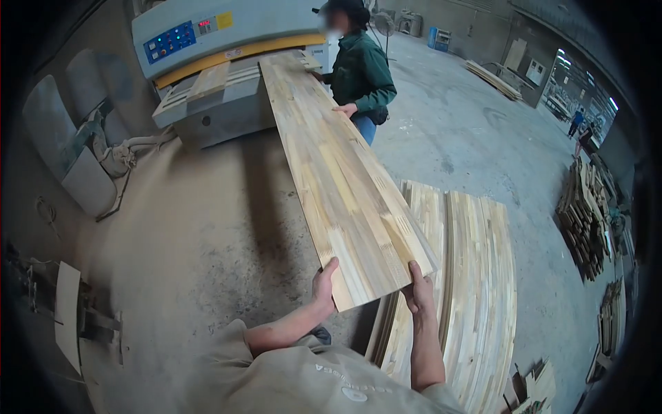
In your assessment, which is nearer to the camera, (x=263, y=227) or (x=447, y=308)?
(x=447, y=308)

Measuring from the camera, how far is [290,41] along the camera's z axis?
1561mm

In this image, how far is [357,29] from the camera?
749 mm

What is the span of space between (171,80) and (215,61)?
54.1 centimetres

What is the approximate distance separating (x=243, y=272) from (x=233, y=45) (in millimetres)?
2114

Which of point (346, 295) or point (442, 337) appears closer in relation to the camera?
point (346, 295)

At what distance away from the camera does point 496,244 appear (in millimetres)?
1163

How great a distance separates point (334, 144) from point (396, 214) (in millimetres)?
350

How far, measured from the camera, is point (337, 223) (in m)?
0.571

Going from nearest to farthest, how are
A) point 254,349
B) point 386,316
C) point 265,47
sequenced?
point 254,349 → point 386,316 → point 265,47

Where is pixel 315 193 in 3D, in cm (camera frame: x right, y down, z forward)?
(-3.0, -5.2, 62.8)

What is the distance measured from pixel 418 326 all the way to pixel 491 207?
4.842 ft

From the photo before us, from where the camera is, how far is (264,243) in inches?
66.91

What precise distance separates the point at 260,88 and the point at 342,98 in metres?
1.325

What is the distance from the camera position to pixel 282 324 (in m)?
0.410

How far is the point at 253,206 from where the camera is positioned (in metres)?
1.873

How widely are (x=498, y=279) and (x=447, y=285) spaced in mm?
439

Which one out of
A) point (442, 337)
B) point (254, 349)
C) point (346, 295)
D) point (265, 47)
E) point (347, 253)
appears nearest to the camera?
point (254, 349)

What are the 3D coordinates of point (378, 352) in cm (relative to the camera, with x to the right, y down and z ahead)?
(30.3, 81.0, 98.5)

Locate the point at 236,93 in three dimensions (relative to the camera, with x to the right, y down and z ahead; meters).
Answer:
(-0.662, -0.867, 1.285)

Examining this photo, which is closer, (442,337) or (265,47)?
(442,337)

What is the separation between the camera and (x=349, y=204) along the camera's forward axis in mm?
607

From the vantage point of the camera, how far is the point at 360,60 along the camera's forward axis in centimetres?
79.0
